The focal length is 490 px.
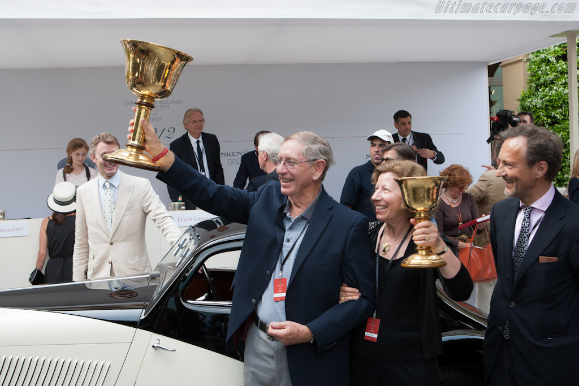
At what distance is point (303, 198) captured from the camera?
7.50 feet

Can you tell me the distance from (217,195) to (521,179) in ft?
4.46

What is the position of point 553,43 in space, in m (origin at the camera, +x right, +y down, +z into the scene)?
(3.60, -2.04, 6.65)

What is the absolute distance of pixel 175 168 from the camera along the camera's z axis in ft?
6.70

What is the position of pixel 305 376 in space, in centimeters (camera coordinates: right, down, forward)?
(7, 78, 208)

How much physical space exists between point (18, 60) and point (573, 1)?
6.86 meters

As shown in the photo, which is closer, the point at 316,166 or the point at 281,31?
the point at 316,166

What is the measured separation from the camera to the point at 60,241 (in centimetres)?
504

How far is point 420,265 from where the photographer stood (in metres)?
1.86

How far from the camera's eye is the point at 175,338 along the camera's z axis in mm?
2570

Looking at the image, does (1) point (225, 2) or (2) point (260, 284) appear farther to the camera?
(1) point (225, 2)

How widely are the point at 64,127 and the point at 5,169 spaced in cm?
101

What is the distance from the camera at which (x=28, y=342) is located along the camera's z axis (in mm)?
2512

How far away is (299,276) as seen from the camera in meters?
2.11

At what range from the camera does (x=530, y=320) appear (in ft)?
6.93

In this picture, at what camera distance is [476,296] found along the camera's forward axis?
5.07m

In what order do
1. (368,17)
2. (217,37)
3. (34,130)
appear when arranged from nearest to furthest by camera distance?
(368,17), (217,37), (34,130)

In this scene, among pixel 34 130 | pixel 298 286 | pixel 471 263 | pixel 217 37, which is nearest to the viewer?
pixel 298 286

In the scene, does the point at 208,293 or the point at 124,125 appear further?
the point at 124,125

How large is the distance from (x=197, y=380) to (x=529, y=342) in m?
1.60

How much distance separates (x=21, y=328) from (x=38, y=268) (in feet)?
10.0

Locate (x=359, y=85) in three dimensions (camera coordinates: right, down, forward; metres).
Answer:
(1.14, -1.74, 7.89)

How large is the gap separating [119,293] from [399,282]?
63.8 inches
